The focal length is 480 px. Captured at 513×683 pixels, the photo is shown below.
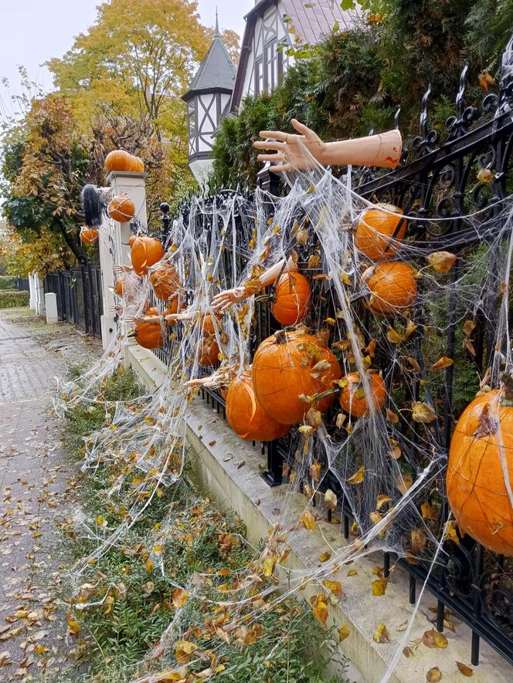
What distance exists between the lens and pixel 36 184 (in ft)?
47.3

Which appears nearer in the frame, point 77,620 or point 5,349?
point 77,620

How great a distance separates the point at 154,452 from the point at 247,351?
59.6 inches

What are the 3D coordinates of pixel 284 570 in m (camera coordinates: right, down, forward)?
(0.14, 1.16, 2.42)

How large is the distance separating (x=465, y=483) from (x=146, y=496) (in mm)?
3003

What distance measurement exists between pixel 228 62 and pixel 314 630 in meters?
22.4

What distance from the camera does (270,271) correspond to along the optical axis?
2584 mm

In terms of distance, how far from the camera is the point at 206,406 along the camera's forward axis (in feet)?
15.7

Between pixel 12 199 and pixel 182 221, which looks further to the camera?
pixel 12 199

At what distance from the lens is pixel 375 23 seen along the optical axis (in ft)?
14.6

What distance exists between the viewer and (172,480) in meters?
3.84

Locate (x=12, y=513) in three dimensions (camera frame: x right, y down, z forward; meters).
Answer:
(-2.21, 1.56, 4.33)

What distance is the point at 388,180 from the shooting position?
205 cm

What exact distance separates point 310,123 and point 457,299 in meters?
3.89

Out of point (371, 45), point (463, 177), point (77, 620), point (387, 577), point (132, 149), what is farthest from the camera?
point (132, 149)

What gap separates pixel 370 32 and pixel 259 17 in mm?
14597

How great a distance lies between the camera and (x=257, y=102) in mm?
6609

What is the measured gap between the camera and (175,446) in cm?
430

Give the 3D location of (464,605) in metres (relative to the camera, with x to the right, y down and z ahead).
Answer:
(0.74, 0.94, 1.70)

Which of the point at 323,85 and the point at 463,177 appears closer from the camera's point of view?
the point at 463,177

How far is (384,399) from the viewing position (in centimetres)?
211

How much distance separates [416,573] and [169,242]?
452 centimetres

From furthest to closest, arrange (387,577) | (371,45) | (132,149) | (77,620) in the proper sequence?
(132,149), (371,45), (77,620), (387,577)
